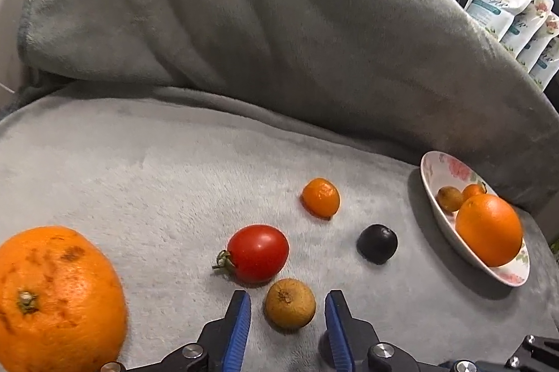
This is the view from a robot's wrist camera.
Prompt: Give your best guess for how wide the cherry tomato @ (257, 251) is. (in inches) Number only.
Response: 1.2

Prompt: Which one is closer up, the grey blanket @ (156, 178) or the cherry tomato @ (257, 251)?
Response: cherry tomato

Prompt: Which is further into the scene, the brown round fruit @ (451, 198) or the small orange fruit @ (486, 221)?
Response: brown round fruit

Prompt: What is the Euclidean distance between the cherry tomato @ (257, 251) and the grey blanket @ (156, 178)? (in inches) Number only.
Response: 3.6

